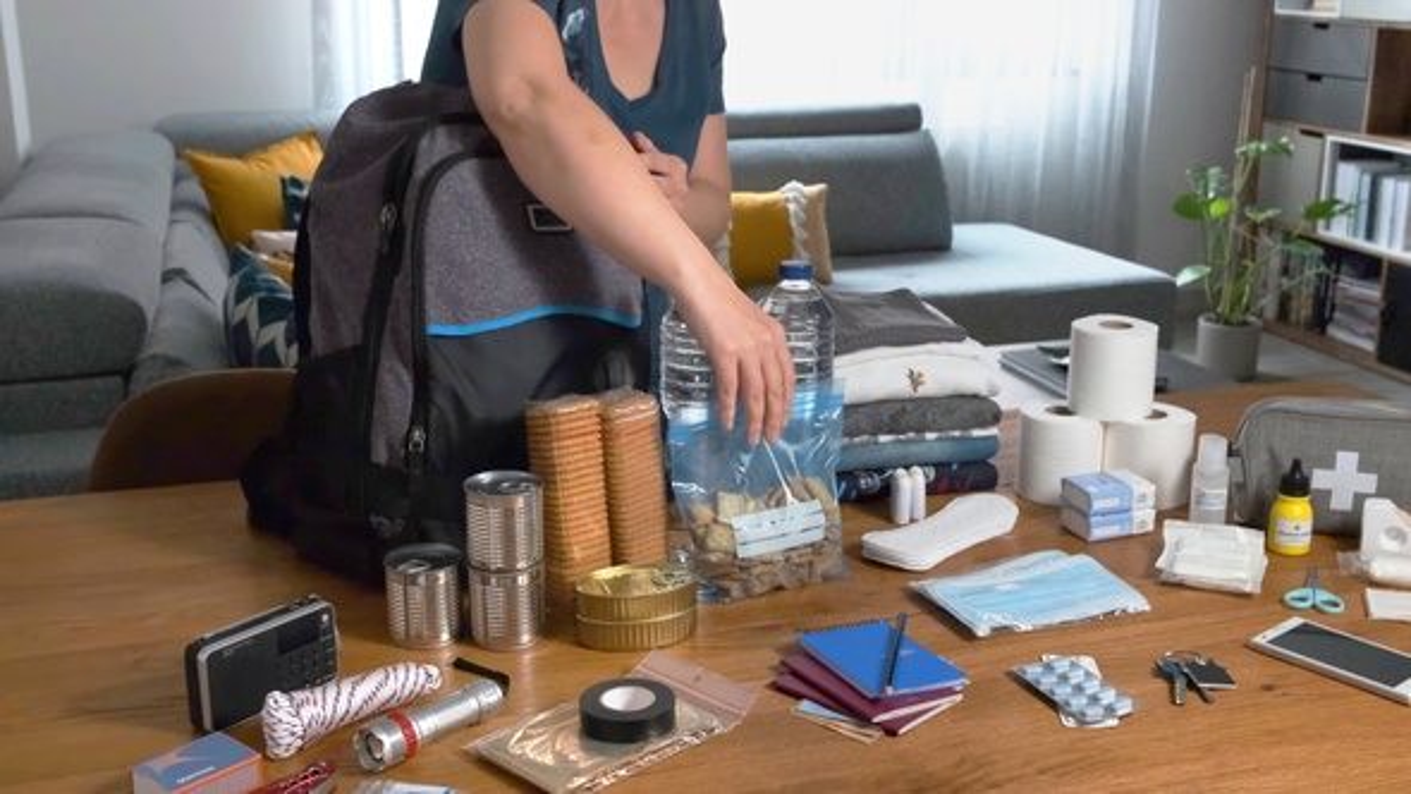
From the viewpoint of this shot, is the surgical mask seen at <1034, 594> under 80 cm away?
nope
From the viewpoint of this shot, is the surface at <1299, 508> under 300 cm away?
yep
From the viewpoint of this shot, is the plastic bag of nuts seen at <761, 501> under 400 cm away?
yep
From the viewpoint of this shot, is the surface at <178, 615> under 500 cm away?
yep
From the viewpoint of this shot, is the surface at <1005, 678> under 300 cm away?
yep
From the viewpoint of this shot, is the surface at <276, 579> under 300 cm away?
yep
